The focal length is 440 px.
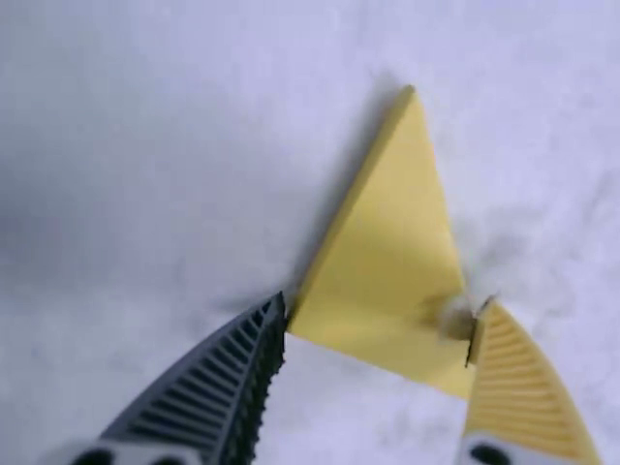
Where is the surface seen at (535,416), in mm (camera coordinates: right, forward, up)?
(43, 84, -35)

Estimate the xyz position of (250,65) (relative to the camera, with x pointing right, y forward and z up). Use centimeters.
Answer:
(-1.3, 9.8, 3.8)

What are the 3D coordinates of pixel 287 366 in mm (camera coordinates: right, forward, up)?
(-7, 133, -40)

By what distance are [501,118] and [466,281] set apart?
44 mm

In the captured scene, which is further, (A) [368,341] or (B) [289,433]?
(B) [289,433]

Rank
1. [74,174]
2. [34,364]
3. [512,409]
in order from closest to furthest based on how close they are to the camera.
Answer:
[512,409], [74,174], [34,364]

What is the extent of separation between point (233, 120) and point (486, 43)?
59 mm

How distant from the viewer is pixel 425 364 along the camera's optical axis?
0.400ft

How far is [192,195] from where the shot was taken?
110 millimetres

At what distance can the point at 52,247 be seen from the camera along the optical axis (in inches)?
4.58

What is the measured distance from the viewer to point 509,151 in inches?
4.20

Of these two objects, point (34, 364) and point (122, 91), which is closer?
point (122, 91)

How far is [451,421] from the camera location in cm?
14.3

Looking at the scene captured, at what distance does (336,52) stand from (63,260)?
8.8 centimetres

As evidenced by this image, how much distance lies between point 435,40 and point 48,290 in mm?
118

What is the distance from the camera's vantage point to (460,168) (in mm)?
108

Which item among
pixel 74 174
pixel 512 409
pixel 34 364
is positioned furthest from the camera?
pixel 34 364

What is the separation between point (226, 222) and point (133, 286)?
0.109 feet

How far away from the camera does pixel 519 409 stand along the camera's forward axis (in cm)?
8.6

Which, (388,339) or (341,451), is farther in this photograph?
(341,451)

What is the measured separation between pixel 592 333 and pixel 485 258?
0.04 meters

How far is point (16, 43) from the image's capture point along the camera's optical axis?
9.6cm

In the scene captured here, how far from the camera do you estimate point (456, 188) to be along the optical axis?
0.11 meters
